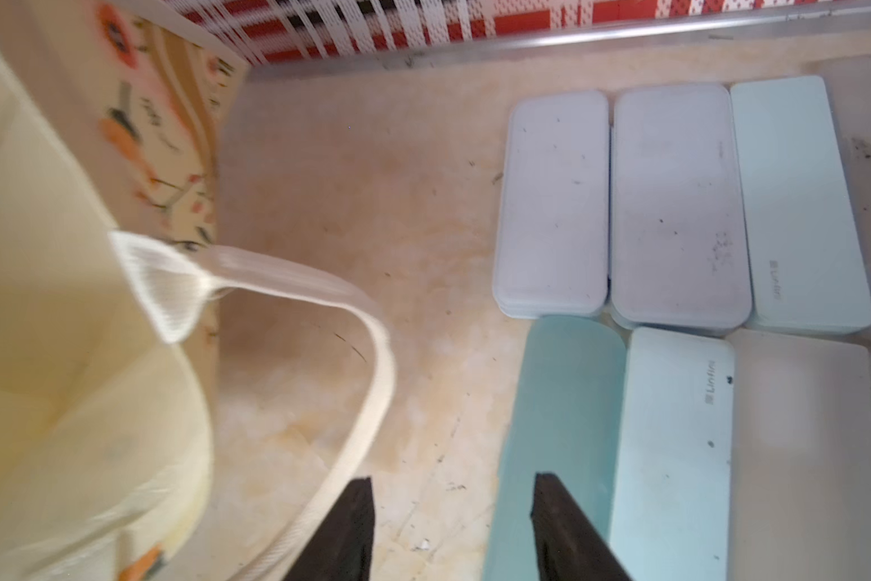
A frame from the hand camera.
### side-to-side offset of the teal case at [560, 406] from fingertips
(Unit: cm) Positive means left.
-8.2

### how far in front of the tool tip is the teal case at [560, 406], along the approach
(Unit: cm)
15.6

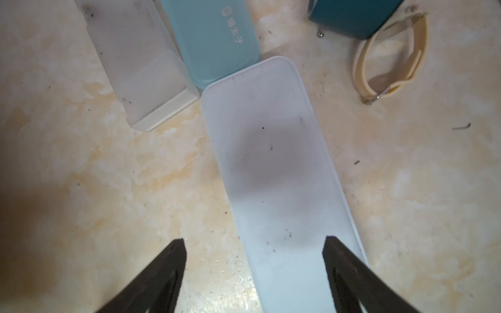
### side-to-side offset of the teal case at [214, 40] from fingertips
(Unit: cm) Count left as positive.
3.9

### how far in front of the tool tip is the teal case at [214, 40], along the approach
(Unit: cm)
13.8

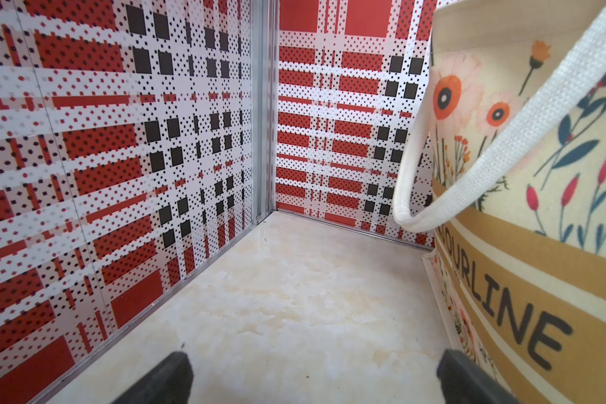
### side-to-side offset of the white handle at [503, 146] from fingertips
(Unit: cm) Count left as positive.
-10.3

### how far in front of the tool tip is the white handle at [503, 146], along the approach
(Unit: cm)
8.2

